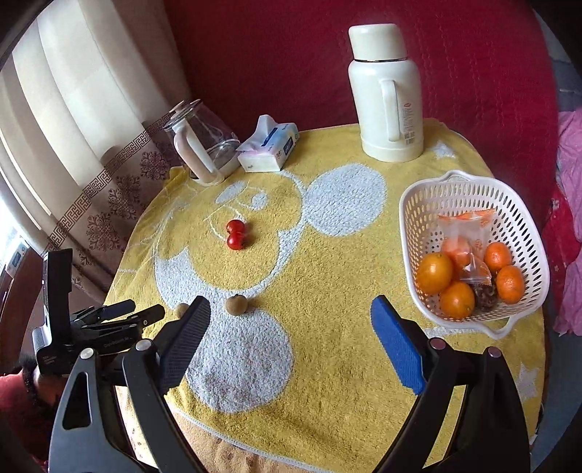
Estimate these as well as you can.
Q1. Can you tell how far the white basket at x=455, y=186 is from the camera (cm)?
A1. 20

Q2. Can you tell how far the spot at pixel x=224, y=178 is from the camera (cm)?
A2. 49

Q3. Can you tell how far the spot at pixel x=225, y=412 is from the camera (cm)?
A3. 19

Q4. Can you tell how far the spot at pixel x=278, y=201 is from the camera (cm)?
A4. 37

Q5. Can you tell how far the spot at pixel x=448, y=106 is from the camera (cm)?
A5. 55

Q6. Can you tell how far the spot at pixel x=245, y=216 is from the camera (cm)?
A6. 38

